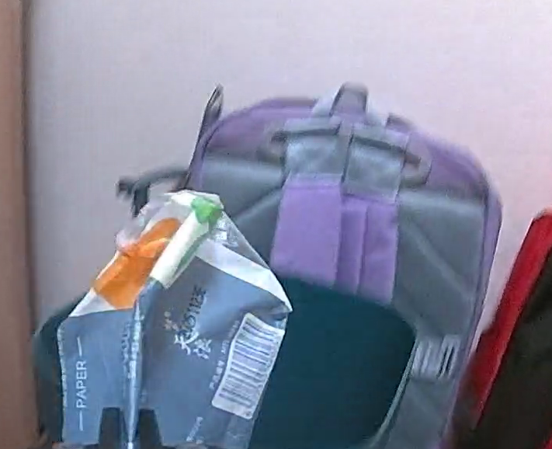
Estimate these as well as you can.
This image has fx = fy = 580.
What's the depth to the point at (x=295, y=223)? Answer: 50.1 cm
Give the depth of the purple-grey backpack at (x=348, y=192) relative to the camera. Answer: 50.1 cm
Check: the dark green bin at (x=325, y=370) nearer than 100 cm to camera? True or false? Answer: True
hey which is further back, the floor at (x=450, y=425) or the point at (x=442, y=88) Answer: I don't see any floor in this image.
